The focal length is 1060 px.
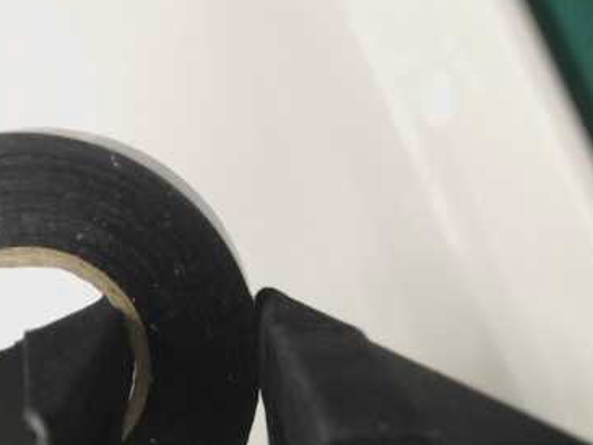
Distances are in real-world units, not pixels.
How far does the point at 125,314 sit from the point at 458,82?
6.51 inches

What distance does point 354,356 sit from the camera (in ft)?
0.388

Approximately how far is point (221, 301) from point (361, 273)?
0.469 ft

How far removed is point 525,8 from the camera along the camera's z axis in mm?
324

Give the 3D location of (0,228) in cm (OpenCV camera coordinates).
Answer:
(-4.0, 0.1, 14.1)

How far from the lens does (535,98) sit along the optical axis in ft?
0.876

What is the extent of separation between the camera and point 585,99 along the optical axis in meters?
0.318

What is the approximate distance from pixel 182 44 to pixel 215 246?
16.5cm

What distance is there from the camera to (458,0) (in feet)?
0.929

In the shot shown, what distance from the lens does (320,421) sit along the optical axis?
0.098 meters

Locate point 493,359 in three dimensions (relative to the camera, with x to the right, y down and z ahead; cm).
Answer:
(5.2, 3.6, 28.2)

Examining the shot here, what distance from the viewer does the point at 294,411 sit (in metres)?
0.109

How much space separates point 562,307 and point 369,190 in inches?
2.36

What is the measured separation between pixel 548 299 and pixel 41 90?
146 mm

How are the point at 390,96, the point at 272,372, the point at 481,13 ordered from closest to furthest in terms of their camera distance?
the point at 272,372
the point at 481,13
the point at 390,96

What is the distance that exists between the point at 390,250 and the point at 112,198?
15.5 cm

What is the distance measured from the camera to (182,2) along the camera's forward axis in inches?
11.86

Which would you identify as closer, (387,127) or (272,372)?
(272,372)

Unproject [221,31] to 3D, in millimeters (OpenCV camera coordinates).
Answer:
(-21, -54, 300)

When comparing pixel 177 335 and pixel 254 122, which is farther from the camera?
pixel 254 122

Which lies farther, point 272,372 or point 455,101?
point 455,101

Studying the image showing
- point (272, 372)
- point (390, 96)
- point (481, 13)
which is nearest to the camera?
point (272, 372)

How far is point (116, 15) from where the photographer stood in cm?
29.7
